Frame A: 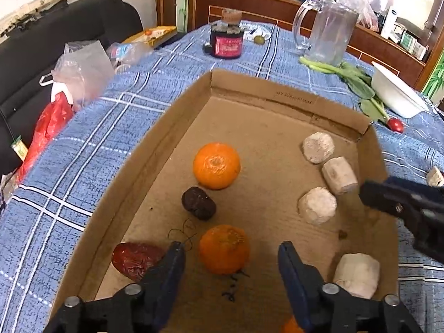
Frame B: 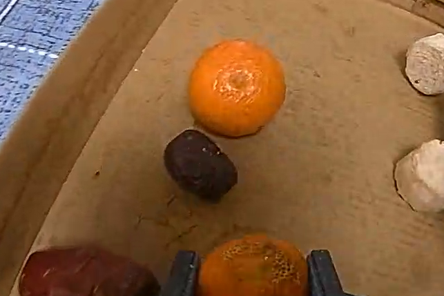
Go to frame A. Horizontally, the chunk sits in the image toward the right.
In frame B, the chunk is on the right.
